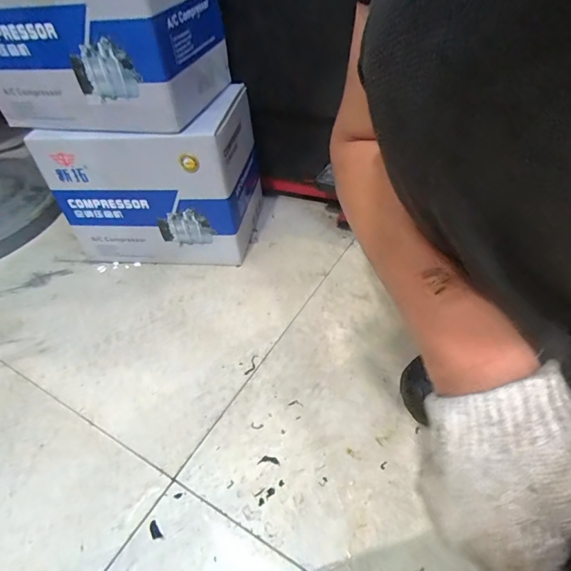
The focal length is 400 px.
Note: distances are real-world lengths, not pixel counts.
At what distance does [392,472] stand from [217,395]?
213 millimetres

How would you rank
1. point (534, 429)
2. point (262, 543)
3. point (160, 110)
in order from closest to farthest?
point (534, 429), point (262, 543), point (160, 110)

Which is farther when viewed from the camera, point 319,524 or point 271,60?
point 271,60

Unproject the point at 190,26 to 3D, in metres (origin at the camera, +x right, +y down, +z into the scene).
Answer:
(-0.119, -0.324, 0.505)

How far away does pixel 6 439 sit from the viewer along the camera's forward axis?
0.465 m

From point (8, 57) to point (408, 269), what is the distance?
1.815 feet

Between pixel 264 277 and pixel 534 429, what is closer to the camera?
pixel 534 429

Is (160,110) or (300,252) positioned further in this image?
(300,252)

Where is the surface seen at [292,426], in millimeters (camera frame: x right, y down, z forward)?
(8, 156, 445)

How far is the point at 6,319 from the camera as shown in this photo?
606 millimetres

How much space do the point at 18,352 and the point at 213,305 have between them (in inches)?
10.76

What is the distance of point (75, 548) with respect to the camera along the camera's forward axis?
37.5 centimetres

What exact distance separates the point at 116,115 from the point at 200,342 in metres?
0.311

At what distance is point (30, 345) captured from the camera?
1.868 ft

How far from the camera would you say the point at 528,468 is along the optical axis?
0.177 metres

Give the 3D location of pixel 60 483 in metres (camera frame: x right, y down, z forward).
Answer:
(-0.236, 0.207, 0.422)

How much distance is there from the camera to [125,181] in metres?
0.570

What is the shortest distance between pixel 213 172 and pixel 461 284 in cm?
39.1

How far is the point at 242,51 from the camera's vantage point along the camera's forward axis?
1.974ft

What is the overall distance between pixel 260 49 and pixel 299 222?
280 millimetres

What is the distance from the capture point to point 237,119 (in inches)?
23.36

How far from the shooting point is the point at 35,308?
2.044 ft

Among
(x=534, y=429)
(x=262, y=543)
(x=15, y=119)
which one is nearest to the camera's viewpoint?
(x=534, y=429)
